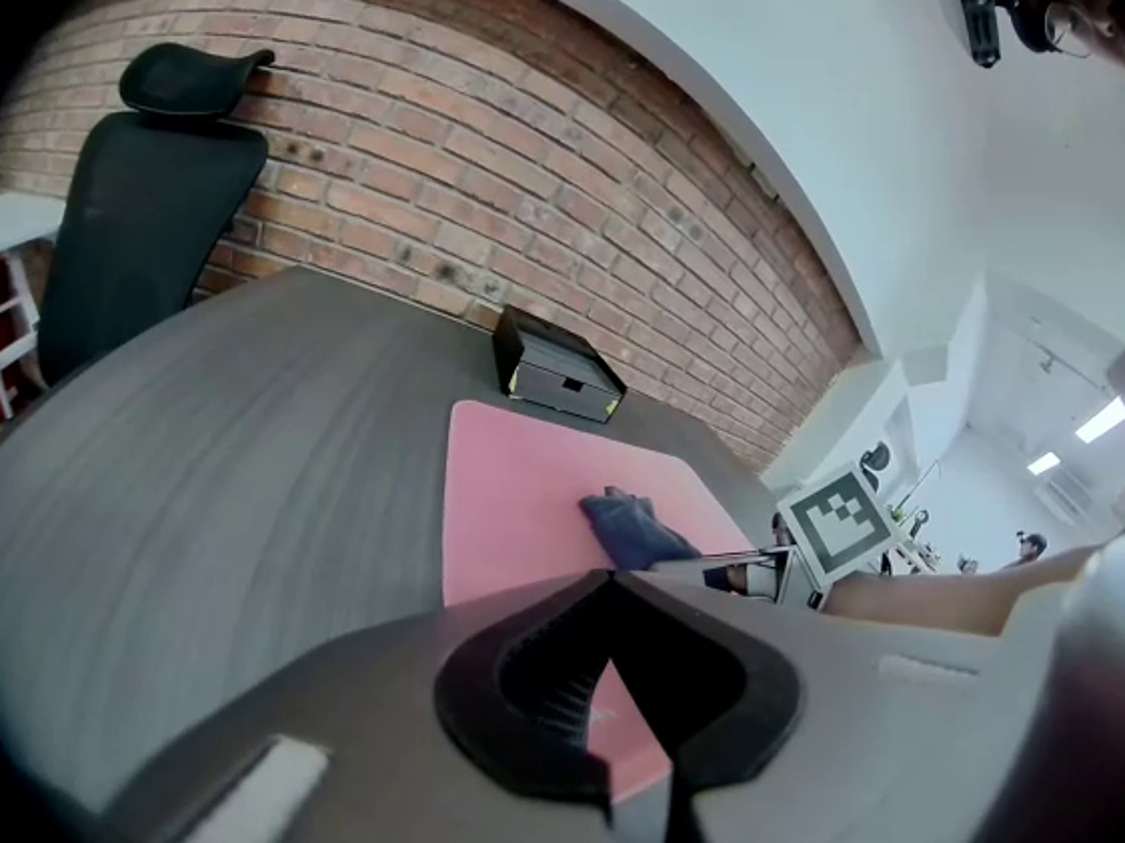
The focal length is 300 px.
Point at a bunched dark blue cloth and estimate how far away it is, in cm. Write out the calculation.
Position in the image: (633, 523)
Endpoints: (611, 557), (656, 514)
Size in the image = sqrt((656 - 611)**2 + (557 - 514)**2) = 62 px
True size ~ 5.9 cm
Depth = focal length * true size / size in the image = 300 * 5.9 / 62 = 28.5 cm
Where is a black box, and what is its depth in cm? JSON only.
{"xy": [557, 367], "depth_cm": 46.9}
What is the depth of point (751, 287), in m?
0.788
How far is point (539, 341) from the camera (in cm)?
54.0
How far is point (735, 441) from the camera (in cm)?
117.8
